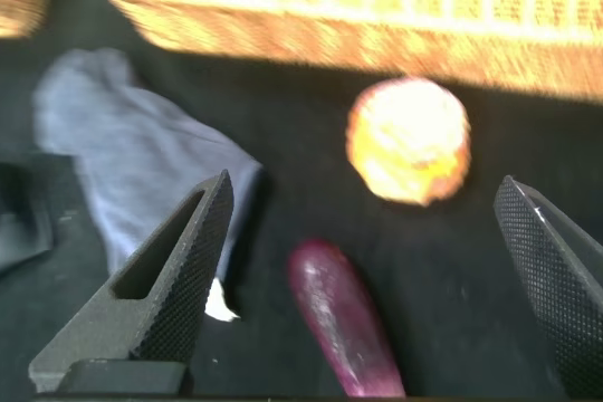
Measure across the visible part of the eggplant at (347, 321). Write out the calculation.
True size ≈ 4.0 cm
Endpoints: (317, 339), (374, 307)
Apparent size = √((374 − 317)² + (339 − 307)²) = 65 px
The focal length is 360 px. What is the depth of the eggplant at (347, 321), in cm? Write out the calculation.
Depth = focal length × true size ÷ apparent size = 360 × 4.0 ÷ 65 = 22.2 cm
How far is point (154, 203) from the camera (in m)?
0.237
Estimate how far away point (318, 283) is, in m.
0.218
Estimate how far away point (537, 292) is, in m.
0.101
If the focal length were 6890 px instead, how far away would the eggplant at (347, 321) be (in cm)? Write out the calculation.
Depth = focal length × true size ÷ apparent size = 6890 × 4.0 ÷ 65 = 424.0 cm
